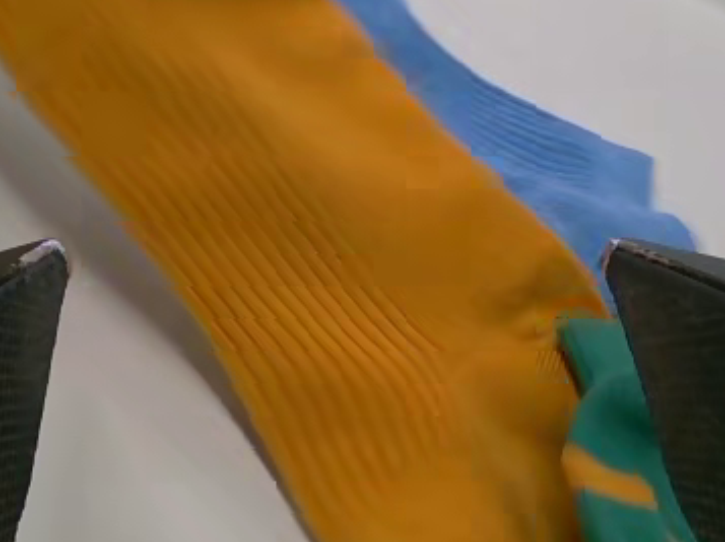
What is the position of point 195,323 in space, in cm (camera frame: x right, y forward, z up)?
(-3.6, 16.8, -1.1)

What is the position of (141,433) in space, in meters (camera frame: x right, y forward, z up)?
(-0.041, 0.148, -0.030)

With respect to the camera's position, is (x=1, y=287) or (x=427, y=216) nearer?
(x=1, y=287)

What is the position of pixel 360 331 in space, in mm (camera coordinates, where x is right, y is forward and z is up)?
(-1, 163, -12)

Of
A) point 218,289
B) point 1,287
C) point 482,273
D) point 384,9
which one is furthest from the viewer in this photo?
point 384,9

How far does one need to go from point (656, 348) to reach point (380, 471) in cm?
7.2

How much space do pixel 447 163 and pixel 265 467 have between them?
0.259 ft

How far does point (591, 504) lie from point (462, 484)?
2.4 cm

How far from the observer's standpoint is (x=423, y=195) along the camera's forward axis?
0.177 m

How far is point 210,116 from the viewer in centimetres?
15.4

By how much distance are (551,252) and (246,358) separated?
0.082 m

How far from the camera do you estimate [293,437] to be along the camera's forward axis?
15.4 centimetres

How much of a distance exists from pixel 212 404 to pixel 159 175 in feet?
0.151

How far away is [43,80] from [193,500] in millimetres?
81

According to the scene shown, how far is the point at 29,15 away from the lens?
5.34 inches

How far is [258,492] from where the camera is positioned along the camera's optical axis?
15.0 centimetres

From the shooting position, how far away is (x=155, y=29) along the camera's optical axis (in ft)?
0.491

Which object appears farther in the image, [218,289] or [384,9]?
[384,9]

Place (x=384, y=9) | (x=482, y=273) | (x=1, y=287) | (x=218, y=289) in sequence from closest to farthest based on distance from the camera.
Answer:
(x=1, y=287) < (x=218, y=289) < (x=482, y=273) < (x=384, y=9)

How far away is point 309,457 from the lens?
0.154 metres

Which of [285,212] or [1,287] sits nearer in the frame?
[1,287]

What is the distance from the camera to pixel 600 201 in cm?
23.6

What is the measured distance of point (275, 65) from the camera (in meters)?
0.167
